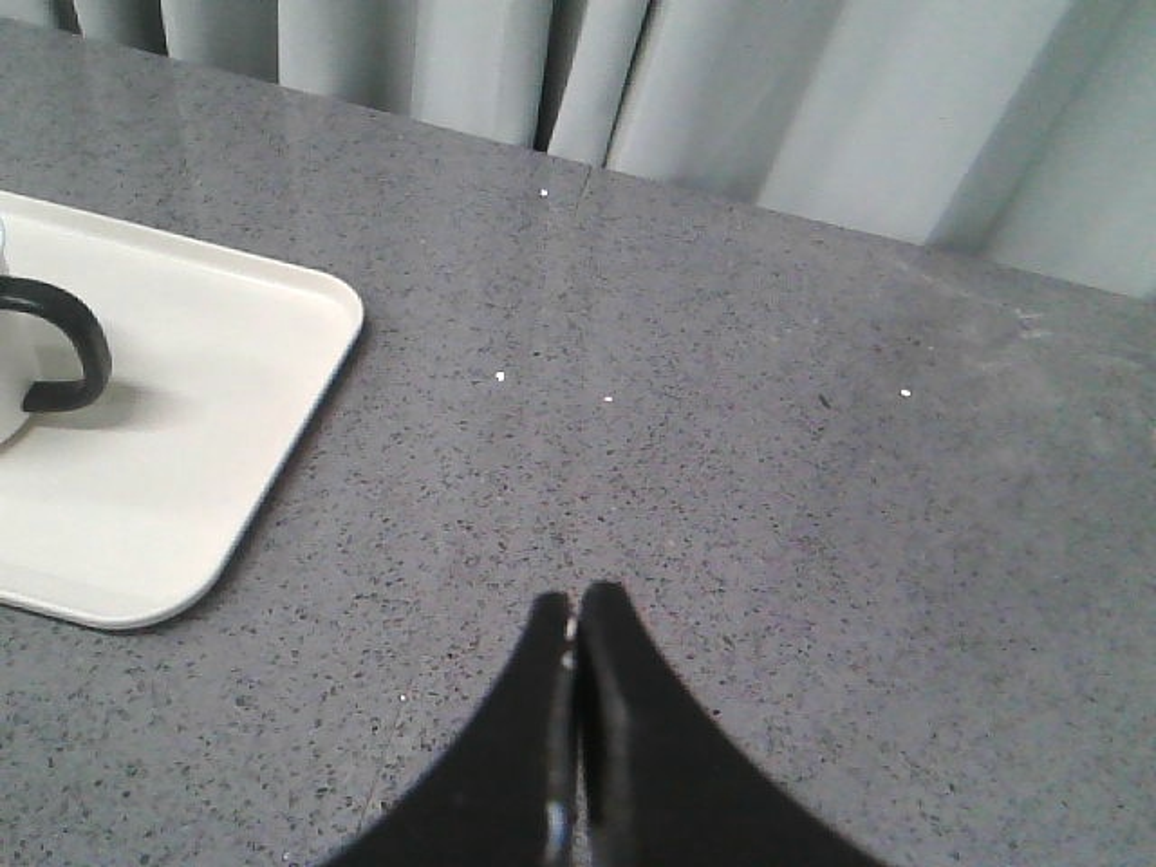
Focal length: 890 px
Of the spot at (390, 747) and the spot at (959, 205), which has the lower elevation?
spot at (390, 747)
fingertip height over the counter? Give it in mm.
217
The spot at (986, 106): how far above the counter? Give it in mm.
104
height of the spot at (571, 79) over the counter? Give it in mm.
54
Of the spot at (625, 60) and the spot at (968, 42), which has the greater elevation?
spot at (968, 42)
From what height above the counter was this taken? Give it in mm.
321
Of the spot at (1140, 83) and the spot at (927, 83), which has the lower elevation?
spot at (927, 83)
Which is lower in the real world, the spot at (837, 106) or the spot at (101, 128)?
spot at (101, 128)
